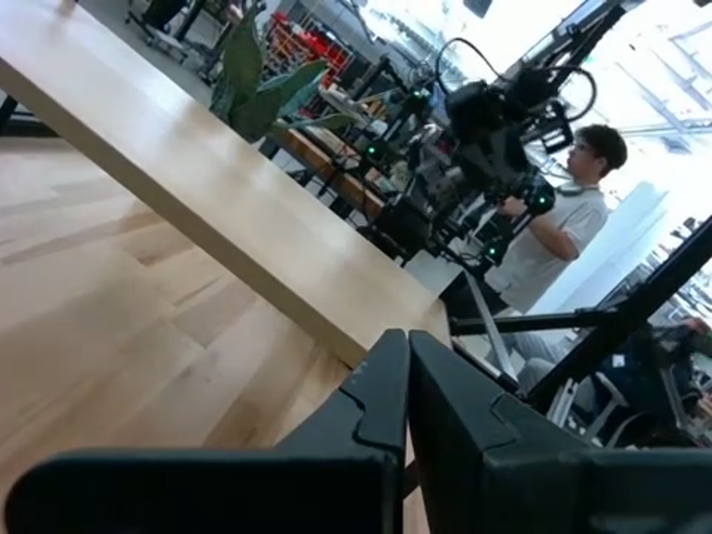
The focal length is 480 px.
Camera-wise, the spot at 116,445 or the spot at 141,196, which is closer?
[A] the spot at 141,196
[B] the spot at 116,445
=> A
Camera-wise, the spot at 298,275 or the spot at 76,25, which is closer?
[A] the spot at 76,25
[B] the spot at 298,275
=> B
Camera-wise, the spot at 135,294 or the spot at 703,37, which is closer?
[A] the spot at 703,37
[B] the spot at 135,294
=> B
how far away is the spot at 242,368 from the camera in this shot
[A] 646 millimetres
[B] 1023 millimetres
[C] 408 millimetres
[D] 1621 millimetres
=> C
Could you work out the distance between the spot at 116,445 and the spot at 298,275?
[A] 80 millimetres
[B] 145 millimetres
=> B
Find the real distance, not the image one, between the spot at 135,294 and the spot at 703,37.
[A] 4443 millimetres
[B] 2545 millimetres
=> A
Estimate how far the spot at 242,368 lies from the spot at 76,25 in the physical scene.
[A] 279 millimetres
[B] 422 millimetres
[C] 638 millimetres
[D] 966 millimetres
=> A
